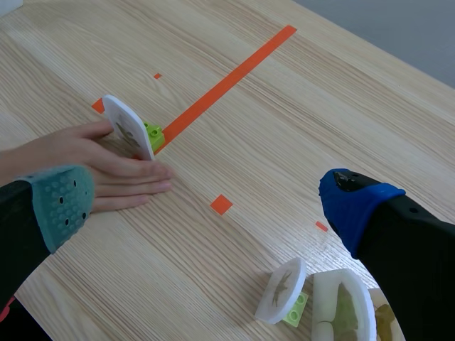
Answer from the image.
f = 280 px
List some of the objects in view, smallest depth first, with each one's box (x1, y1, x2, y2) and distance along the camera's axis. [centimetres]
white container: [311, 269, 376, 341], 22.8 cm
green toy brick: [282, 292, 309, 328], 28.4 cm
orange tape strip: [210, 195, 232, 215], 33.2 cm
green toy brick: [144, 122, 165, 153], 34.3 cm
orange tape strip: [92, 98, 105, 114], 37.9 cm
orange tape strip: [155, 26, 296, 154], 39.9 cm

